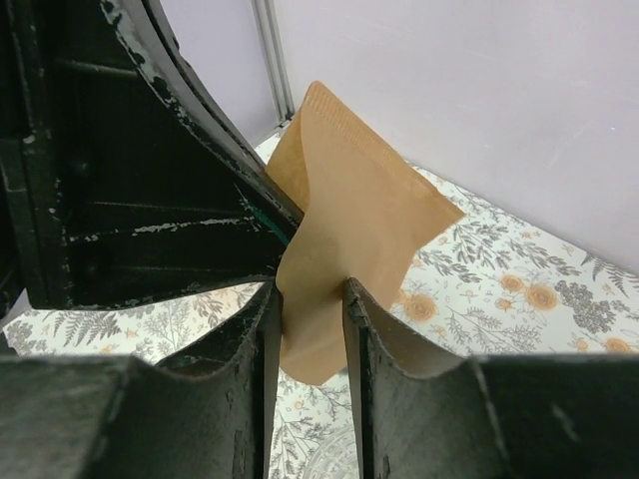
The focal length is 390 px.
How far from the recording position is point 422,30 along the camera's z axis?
55.4 cm

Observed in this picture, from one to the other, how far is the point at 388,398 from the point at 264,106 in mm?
886

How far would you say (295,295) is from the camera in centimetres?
13.8

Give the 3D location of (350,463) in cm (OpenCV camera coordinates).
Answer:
(3.9, 26.3, 45.9)

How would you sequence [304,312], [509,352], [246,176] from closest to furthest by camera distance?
[246,176] < [304,312] < [509,352]

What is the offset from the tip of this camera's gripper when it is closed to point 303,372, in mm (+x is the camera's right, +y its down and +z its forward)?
(-4, 41, 23)

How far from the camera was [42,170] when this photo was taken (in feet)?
0.268

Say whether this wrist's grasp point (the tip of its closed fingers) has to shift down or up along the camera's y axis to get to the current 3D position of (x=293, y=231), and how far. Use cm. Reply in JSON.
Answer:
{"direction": "up", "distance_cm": 2.1}

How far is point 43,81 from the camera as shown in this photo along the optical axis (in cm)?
7.4

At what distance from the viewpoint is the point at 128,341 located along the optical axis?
0.589 metres

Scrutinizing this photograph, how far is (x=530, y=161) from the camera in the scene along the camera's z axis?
56.7 cm

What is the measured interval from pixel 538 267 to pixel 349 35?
0.480 m

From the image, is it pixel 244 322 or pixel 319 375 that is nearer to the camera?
pixel 244 322

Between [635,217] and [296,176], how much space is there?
0.576 m

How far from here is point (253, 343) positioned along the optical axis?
88mm

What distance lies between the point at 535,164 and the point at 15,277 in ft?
2.048

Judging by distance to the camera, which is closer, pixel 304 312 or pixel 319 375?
pixel 304 312

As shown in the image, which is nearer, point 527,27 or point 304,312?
point 304,312

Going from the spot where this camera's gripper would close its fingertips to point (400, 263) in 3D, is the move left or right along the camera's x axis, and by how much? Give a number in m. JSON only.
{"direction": "right", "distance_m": 0.040}

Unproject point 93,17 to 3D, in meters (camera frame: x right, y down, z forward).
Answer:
(-0.044, -0.044, 0.076)

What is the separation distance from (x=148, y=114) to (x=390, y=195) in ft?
0.306

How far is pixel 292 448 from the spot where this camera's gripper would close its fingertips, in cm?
40.5

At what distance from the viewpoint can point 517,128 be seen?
21.61 inches

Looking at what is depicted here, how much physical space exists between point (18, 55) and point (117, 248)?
0.172 feet

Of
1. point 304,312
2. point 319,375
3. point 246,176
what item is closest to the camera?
point 246,176

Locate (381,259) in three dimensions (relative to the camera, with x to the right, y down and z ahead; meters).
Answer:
(0.027, 0.008, 0.163)

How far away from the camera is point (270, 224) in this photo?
11.7 centimetres
